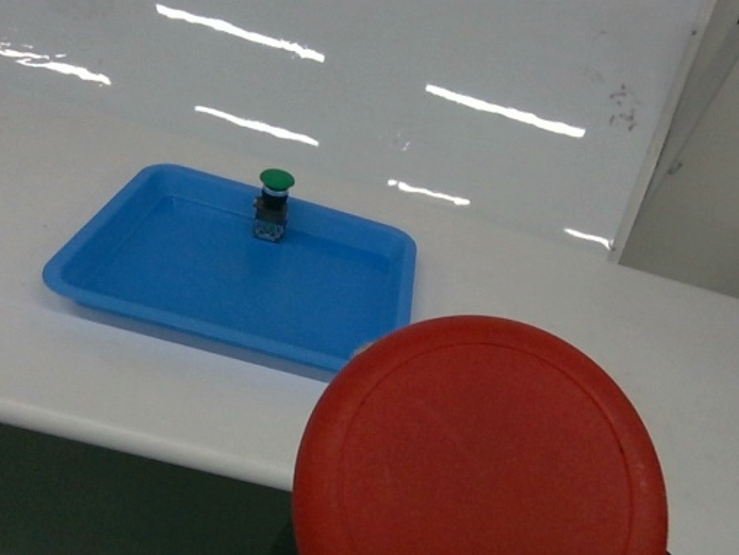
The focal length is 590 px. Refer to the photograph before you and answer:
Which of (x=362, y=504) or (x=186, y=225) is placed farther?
(x=186, y=225)

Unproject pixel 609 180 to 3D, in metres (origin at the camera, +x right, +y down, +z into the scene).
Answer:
(0.354, -0.143, 0.862)

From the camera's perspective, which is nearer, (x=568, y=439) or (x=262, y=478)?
(x=568, y=439)

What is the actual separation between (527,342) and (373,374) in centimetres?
1.8

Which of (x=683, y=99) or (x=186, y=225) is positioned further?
(x=683, y=99)

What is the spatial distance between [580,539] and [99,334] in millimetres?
514

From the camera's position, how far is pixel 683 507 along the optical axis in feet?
1.699

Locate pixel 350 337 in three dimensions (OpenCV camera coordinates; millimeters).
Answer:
(-19, 59, 577)

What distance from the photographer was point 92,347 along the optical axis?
49.1 cm

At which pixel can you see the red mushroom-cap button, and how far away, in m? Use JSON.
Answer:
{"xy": [481, 487], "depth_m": 0.063}

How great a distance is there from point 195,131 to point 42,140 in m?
0.189

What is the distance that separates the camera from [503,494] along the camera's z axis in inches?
2.42

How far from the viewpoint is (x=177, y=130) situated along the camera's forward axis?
2.727 feet

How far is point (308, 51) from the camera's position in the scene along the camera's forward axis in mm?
809

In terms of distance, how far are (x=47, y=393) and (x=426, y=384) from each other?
1.514ft

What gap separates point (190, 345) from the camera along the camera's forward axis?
20.47 inches

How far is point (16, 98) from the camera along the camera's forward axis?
0.793 meters

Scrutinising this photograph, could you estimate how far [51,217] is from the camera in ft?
2.019
